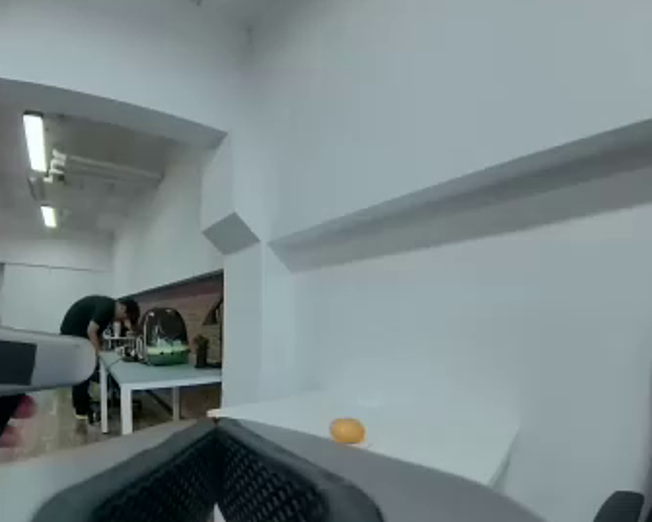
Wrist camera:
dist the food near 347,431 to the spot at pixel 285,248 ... 1.0 m.
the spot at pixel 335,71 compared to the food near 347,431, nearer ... The food near 347,431.
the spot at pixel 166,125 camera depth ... 1.4 m.
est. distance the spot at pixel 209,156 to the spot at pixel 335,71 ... 0.9 m.
